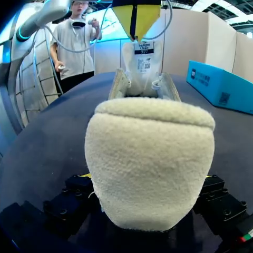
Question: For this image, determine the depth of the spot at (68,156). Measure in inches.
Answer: 6.6

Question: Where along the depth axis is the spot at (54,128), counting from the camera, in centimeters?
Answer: 24.0

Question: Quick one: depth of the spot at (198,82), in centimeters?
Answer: 41.0

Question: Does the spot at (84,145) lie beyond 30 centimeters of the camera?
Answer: No

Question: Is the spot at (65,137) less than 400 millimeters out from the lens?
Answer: Yes

